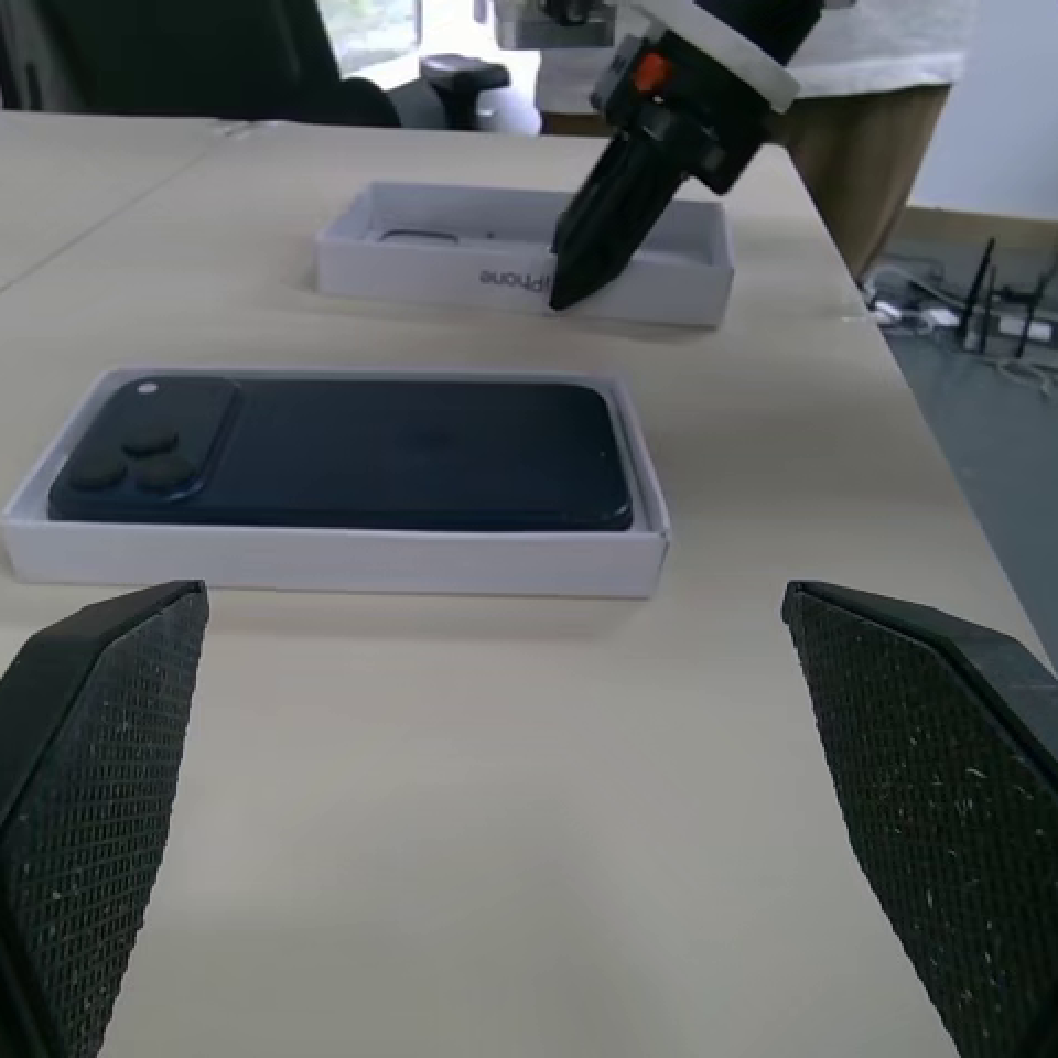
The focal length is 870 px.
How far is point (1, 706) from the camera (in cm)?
6.8
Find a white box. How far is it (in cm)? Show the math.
Location: (331, 558)
Edge pixels: (30, 474), (658, 487)
Size in pixels = √((658 − 30)² + (487 − 474)²) = 628 px
Actual size ≈ 17.8 cm
Distance from the camera = focal length × actual size / size in pixels = 870 × 17.8 / 628 = 24.7 cm
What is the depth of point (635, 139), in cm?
33.4
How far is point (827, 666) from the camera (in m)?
0.093
